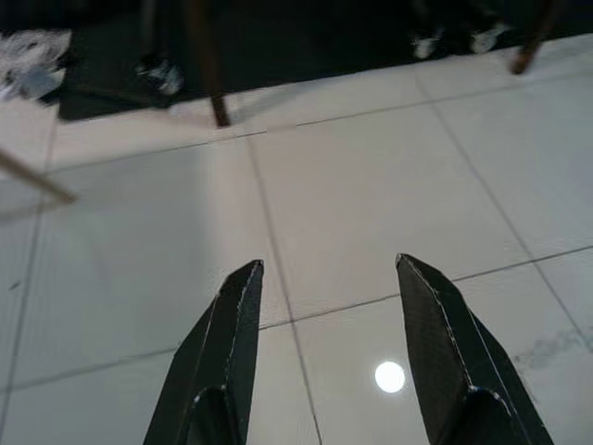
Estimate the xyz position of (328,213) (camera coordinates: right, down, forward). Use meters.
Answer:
(0.064, -0.016, 0.849)

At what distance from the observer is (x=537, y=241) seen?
0.807 metres

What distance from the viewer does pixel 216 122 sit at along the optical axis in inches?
39.33

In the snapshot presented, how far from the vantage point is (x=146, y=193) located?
2.939ft

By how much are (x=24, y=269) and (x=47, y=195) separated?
0.191m

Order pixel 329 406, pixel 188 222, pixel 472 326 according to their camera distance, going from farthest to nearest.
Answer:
pixel 188 222, pixel 329 406, pixel 472 326

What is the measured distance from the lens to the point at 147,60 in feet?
3.280

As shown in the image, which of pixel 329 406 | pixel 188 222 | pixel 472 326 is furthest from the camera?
pixel 188 222

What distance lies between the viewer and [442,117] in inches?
39.80

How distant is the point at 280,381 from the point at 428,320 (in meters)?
0.630

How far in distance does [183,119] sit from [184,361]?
1051 millimetres

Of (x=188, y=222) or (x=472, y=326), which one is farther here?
(x=188, y=222)

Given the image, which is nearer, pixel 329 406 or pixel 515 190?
pixel 329 406

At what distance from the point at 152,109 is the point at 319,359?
32.06 inches

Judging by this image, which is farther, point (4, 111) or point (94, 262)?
point (4, 111)

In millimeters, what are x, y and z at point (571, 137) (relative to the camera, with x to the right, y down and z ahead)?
(690, -211, 953)

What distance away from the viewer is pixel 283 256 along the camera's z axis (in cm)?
79.7

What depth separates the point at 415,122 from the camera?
1.001 meters

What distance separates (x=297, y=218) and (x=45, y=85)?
0.842 m

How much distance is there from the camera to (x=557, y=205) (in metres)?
0.852

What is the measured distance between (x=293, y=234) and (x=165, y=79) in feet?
1.940

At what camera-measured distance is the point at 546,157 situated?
92.2 centimetres

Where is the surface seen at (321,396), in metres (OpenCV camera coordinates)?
(0.036, 0.299, 0.640)
